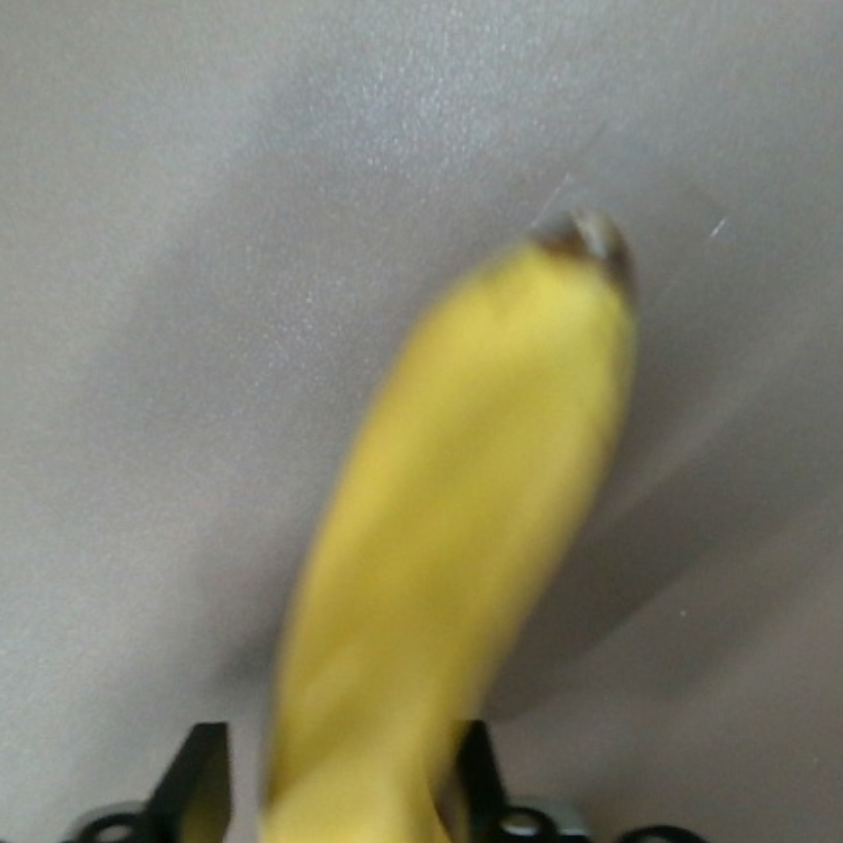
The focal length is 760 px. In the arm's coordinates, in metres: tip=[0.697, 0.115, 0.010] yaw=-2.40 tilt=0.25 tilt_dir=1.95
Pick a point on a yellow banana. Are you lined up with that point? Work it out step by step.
Yellow banana: pixel (441, 566)
Where the gripper would land: (341, 762)
Error right in the picture ~ 0.022 m
Error up in the picture ~ 0.055 m
Picture right, in the arm's axes = (cos(yaw), sin(yaw)) = (cos(-2.40), sin(-2.40)) = (-0.737, -0.675)
Picture up, in the arm's axes = (-sin(yaw), cos(yaw)) = (0.675, -0.737)
Move = error right * picture right + error up * picture up = 0.022 * (-0.737, -0.675) + 0.055 * (0.675, -0.737) = (0.021, -0.055) m
New position = tip + move = (0.697, 0.115) + (0.021, -0.055) = (0.718, 0.060) m
Length of the move = sqrt(0.021**2 + (-0.055)**2) = 0.059 m
Lined up (within 0.02 m)? 0.059 >= 0.02, so no
